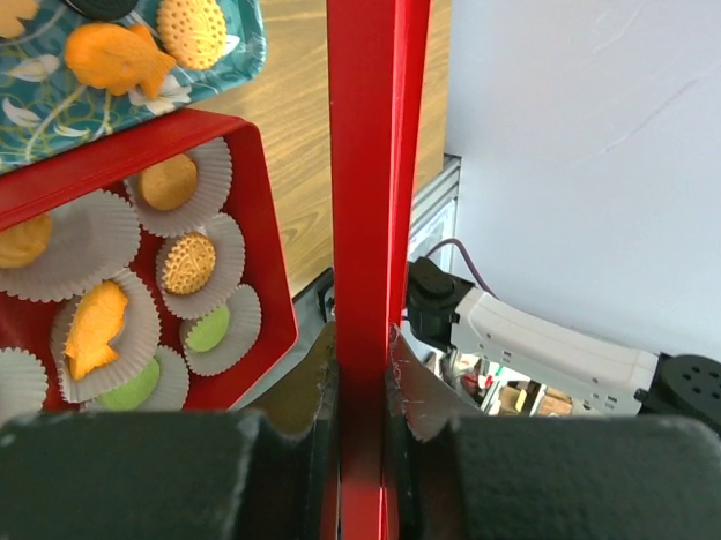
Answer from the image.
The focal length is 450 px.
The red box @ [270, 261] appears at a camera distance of 35.9 centimeters.
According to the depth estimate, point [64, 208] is 25.1 centimeters from the camera.
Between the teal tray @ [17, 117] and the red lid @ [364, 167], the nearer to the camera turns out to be the red lid.
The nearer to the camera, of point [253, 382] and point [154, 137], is point [154, 137].
